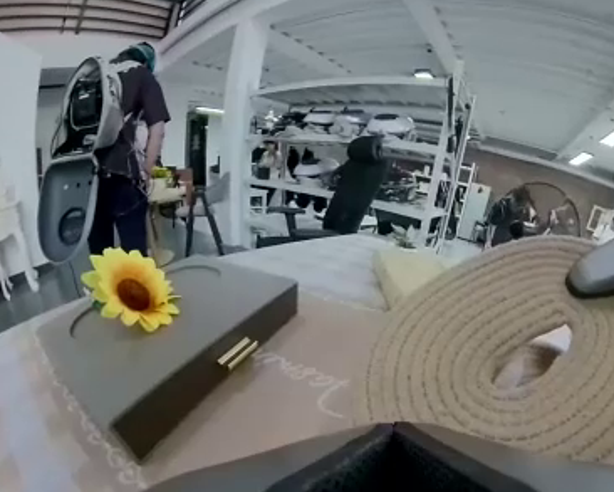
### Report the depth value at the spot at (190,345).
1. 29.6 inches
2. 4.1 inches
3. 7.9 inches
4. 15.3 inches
3.

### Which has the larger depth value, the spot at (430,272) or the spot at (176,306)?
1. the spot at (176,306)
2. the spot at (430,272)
2.

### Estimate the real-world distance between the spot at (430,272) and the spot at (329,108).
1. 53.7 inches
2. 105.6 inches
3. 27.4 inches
2.

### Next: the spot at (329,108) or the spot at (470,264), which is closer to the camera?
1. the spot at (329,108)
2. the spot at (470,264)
2.

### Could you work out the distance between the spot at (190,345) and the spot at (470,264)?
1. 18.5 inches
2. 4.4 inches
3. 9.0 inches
3.

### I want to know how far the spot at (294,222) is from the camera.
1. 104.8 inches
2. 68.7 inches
2.

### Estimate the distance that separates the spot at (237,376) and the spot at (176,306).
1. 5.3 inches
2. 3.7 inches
2.

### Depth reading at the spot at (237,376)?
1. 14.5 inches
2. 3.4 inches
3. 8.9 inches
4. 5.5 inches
3.

